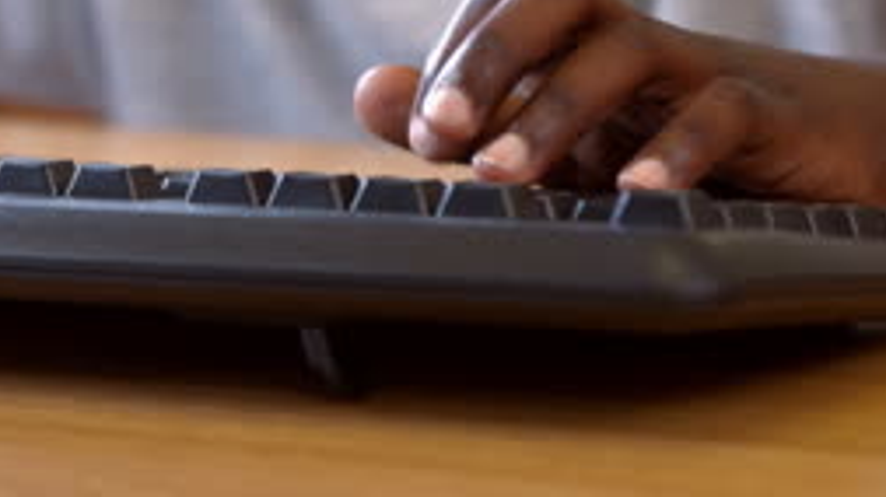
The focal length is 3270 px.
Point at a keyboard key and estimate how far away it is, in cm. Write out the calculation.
Location: (667, 211)
Opposite edges: (614, 208), (719, 215)
Span in the image = sqrt((719 - 614)**2 + (215 - 208)**2) = 105 px
Real span ~ 2.0 cm
Distance = focal length * real span / span in the image = 3270 * 2.0 / 105 = 62.3 cm
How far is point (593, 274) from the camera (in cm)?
60.6
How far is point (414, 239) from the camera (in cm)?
61.3
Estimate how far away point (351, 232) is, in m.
0.617
